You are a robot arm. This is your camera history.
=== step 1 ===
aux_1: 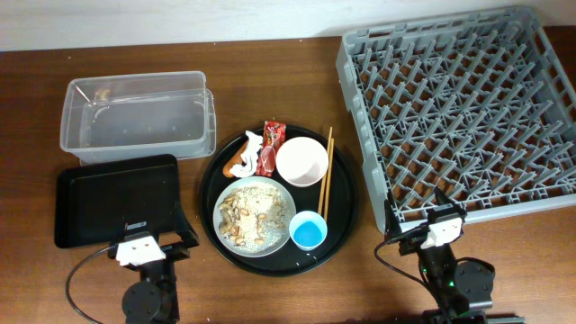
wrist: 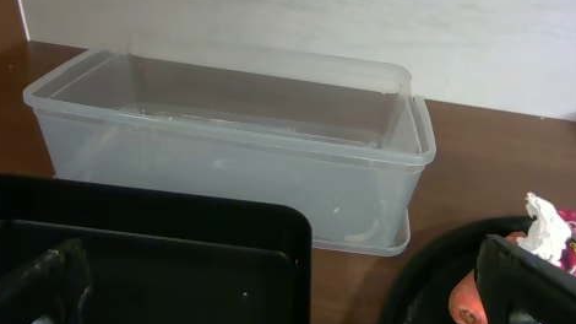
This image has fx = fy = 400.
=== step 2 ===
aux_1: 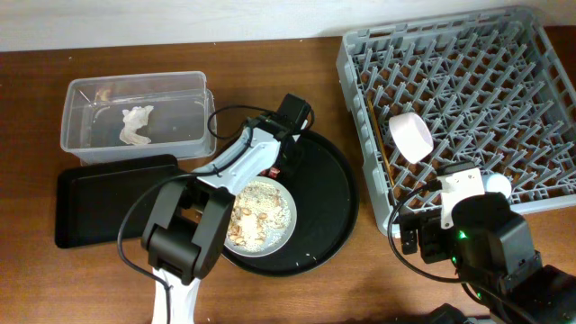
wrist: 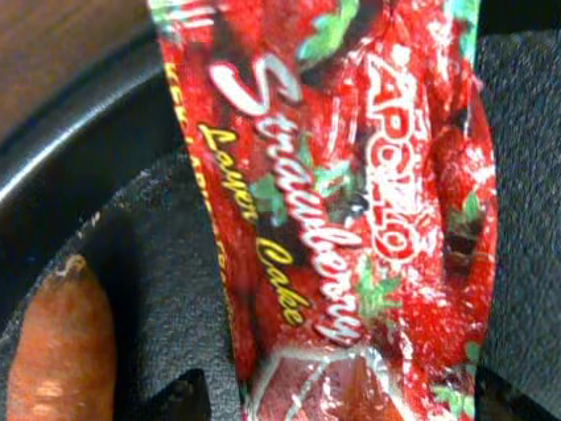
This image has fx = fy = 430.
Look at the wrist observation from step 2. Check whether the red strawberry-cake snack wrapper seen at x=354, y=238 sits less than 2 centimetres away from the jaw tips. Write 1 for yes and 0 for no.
0
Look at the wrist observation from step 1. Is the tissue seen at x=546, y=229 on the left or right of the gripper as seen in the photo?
Pretty sure it's right.
